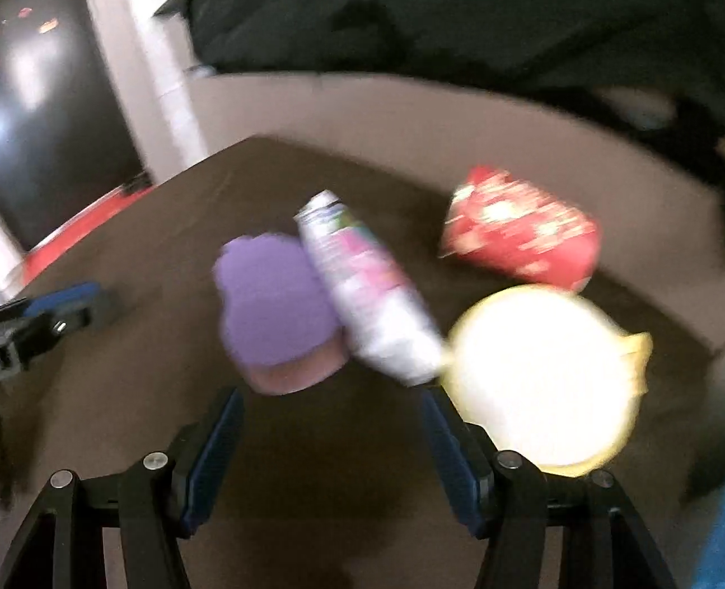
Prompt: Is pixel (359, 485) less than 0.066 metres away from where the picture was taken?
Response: no

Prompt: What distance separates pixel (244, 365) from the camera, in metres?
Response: 0.156

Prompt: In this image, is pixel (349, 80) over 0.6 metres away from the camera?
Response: no

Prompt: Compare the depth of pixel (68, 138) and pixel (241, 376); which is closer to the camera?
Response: pixel (241, 376)

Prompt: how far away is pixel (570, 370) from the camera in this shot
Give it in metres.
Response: 0.144

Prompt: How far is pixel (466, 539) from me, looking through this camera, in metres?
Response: 0.114

